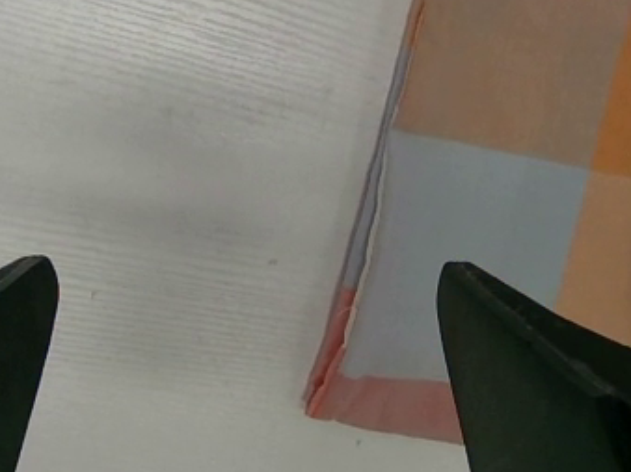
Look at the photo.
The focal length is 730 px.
point (x=125, y=363) / point (x=211, y=402) distance (m) ... 0.040
point (x=358, y=274) / point (x=362, y=199) distance (m) ... 0.032
point (x=326, y=294) / point (x=388, y=272) distance (m) ... 0.028
point (x=358, y=274) distance from lens (m) ... 0.312
farther one between point (x=388, y=272) and point (x=86, y=23) ... point (x=388, y=272)
distance camera to point (x=362, y=199) (m) ... 0.307
point (x=326, y=294) z-depth (m) ... 0.314
point (x=125, y=363) depth estimate (m) ... 0.304
